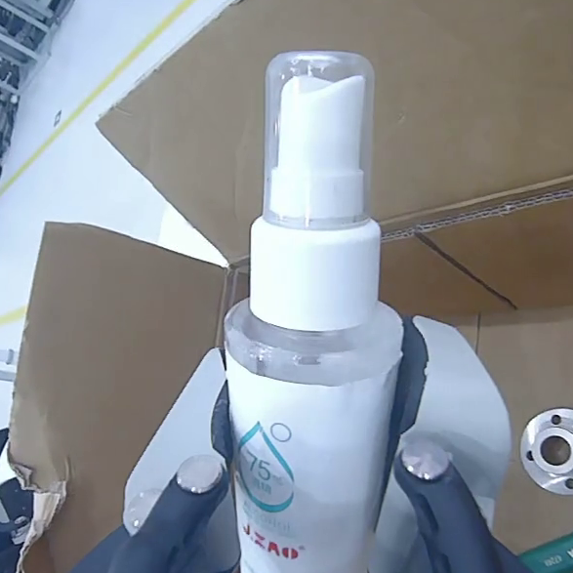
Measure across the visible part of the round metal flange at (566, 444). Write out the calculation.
True span ≈ 5.7 cm
Endpoints: (566, 408), (566, 495)
Span in pixels = 495 - 408 = 87 px
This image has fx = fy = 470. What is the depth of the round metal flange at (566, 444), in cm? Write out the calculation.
Depth = focal length * true span / span in pixels = 470 * 5.7 / 87 = 30.8 cm
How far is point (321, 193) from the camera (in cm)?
8.7
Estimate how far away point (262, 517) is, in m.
0.114
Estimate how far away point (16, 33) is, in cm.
407.9
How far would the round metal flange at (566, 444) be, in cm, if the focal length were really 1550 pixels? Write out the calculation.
Depth = focal length * true span / span in pixels = 1550 * 5.7 / 87 = 101.6 cm
